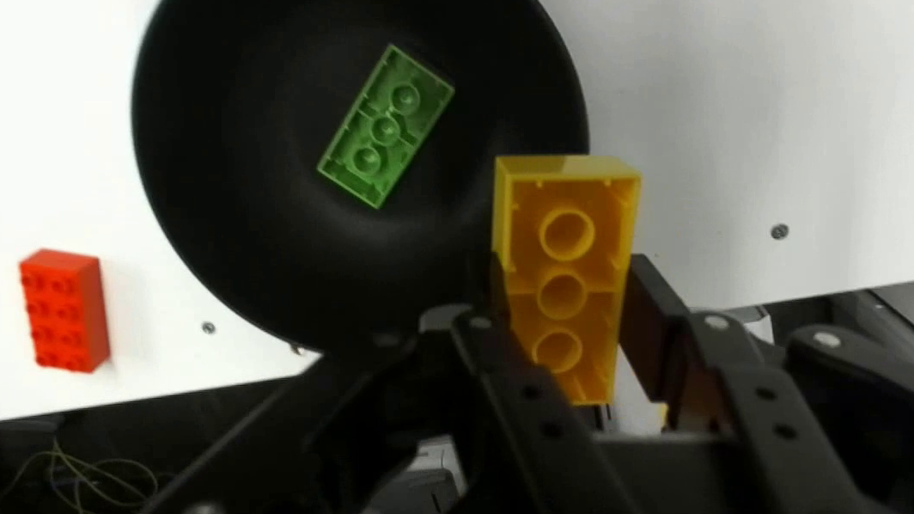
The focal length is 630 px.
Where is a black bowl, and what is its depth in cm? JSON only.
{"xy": [252, 173], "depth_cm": 28.9}
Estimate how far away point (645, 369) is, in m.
0.153
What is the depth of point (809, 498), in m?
0.073
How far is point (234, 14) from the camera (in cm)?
24.6
